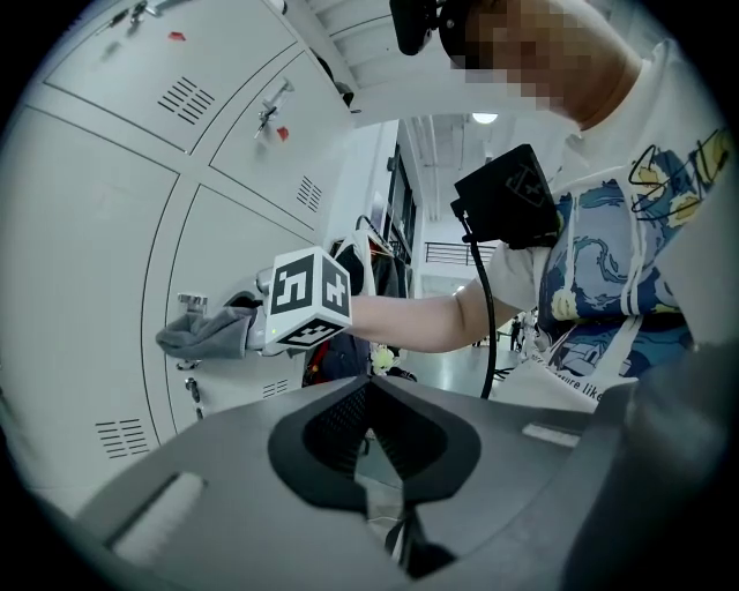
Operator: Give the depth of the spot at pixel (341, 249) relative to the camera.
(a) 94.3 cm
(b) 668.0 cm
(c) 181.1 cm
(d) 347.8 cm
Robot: (a) 94.3 cm
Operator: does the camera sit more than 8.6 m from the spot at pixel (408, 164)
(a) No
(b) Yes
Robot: (a) No
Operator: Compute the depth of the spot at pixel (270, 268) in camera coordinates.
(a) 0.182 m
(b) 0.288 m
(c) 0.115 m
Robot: (a) 0.182 m
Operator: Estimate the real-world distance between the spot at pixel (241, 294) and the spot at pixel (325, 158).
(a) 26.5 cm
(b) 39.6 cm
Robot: (b) 39.6 cm
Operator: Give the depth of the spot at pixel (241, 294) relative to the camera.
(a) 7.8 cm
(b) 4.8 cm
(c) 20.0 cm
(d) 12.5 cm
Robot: (c) 20.0 cm
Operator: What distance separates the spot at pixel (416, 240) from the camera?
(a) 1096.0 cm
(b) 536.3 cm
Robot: (b) 536.3 cm
